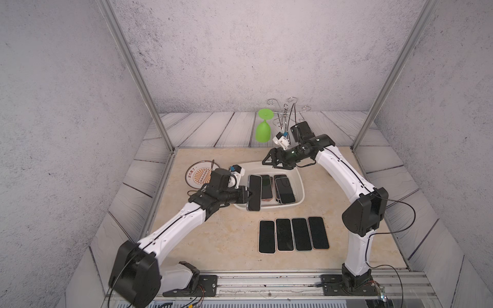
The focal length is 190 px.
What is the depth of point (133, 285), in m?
0.415
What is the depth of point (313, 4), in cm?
72.7
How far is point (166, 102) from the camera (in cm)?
103.0
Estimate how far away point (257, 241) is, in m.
0.851
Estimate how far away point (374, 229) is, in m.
0.552
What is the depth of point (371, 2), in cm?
72.1
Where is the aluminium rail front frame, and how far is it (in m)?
(394, 289), 0.758 m
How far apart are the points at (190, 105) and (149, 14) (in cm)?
40.4
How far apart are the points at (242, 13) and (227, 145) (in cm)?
70.9
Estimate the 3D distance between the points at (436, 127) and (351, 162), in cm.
47.3
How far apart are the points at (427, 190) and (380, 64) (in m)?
0.582
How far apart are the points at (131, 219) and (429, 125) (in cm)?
129.1
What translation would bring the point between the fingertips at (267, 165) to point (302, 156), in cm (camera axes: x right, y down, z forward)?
11.8, -3.4, -11.1
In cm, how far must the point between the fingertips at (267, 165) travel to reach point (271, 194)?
22.4
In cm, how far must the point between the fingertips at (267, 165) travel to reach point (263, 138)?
22.8
